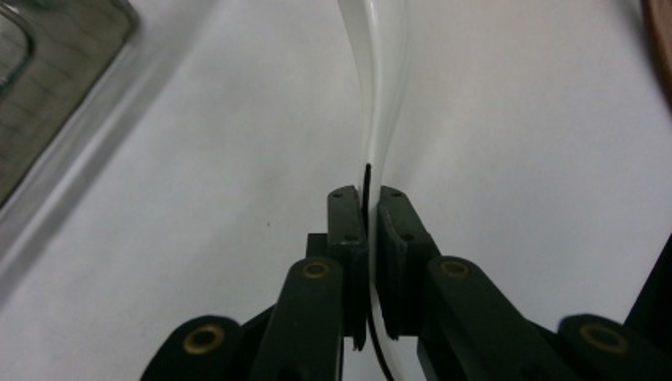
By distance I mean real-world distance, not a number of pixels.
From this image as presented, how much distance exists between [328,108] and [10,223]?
0.447 feet

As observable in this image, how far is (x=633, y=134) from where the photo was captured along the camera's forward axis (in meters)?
0.149

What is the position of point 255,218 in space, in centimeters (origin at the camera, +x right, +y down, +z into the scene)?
(-3.3, 1.1, 14.1)

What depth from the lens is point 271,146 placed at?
0.144 m

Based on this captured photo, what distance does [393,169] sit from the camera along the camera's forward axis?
0.474 ft

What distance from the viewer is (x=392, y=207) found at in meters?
0.086

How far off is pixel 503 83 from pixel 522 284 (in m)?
0.086

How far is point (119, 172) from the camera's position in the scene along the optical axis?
141 millimetres

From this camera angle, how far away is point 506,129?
0.148 metres

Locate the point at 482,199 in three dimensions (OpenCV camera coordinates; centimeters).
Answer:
(6.1, 0.4, 14.4)

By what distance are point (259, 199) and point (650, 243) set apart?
165 millimetres

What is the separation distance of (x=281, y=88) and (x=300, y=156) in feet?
0.102

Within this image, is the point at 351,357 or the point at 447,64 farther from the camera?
the point at 447,64

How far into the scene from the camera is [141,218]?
0.457ft

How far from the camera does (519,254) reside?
0.142m
